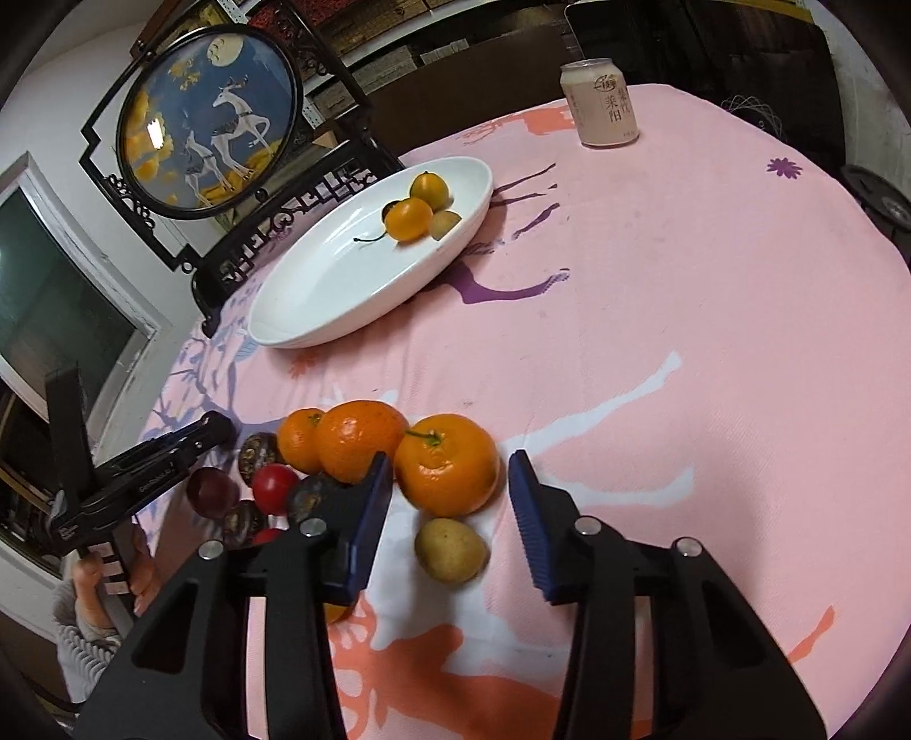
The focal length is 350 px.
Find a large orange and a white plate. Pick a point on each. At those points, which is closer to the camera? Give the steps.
Large orange: at (447, 461), depth ≈ 11.8 cm
White plate: at (333, 283), depth ≈ 31.0 cm
Compare the depths: 11.8 < 31.0
Closer: large orange
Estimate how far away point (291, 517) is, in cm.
14.9
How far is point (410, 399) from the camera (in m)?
0.19
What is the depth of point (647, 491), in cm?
10.8
